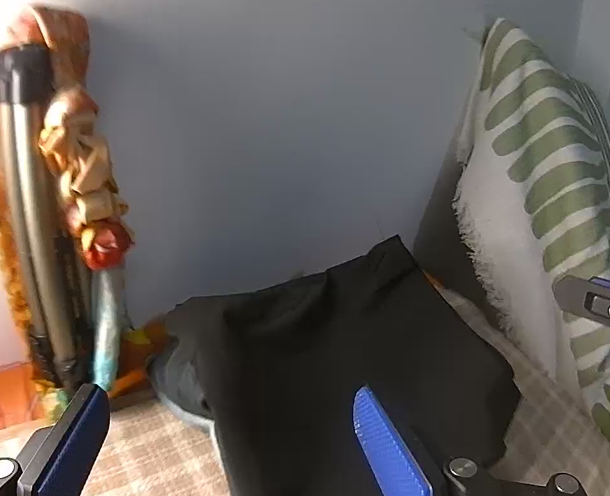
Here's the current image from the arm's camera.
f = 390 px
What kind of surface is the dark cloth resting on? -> A beige checked fabric surface
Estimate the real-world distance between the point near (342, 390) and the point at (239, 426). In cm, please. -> 7.9
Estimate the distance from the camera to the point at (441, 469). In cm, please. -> 7.6
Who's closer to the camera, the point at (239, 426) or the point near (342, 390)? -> point at (239, 426)
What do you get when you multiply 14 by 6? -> 84
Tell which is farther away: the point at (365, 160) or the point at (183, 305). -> point at (365, 160)
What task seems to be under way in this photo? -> The gripper seems to be about to pick up or handle the black fabric.
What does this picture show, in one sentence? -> A gripper with blue pads is near a crumpled piece of black fabric, with a green and white patterned pillow on the right and poles beside bunched colorful cloth on the left.
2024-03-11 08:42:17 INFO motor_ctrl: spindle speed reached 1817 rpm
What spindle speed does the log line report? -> 1817 rpm
